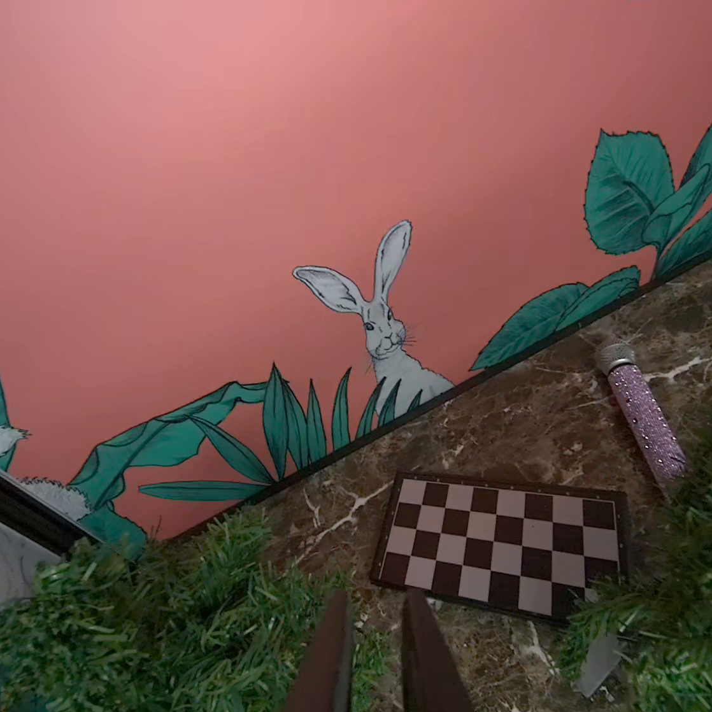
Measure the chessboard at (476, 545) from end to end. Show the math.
True span ≈ 28.0 cm
Opposite edges: (380, 536), (627, 561)
Span in the image = √((627 - 380)² + (561 - 536)²) = 248 px
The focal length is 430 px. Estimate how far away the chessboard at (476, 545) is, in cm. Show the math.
Distance = focal length × true span / span in the image = 430 × 28.0 / 248 = 48.5 cm
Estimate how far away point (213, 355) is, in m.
0.568
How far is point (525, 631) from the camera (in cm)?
46.3
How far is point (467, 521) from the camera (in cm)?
53.3
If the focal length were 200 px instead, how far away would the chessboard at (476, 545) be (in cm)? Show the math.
Distance = focal length × true span / span in the image = 200 × 28.0 / 248 = 22.6 cm
